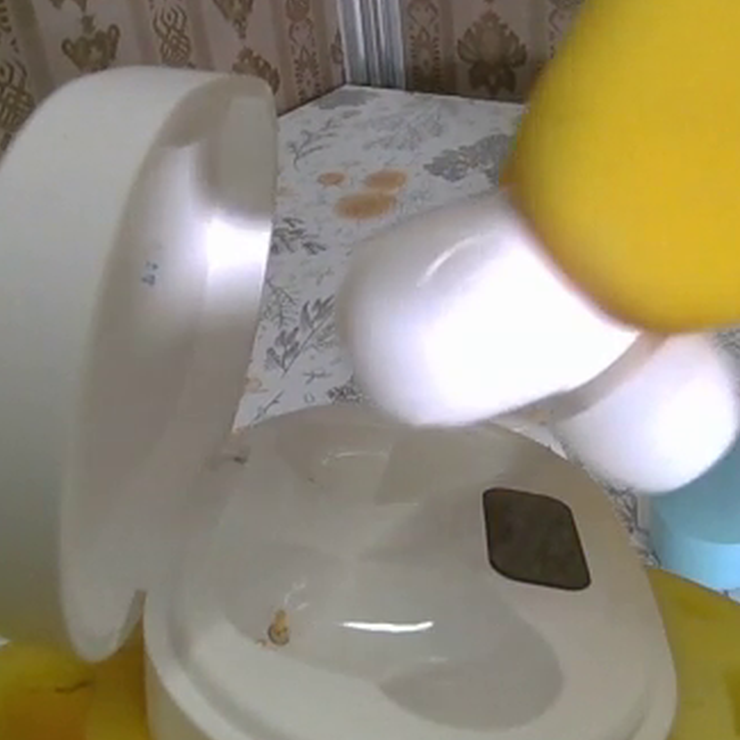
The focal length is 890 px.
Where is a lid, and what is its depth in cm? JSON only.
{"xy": [108, 283], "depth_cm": 4.6}
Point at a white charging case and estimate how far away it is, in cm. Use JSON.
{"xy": [406, 643], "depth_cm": 5.9}
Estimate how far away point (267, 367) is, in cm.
41.2
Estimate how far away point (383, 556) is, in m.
0.07
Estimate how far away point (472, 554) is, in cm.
6.9
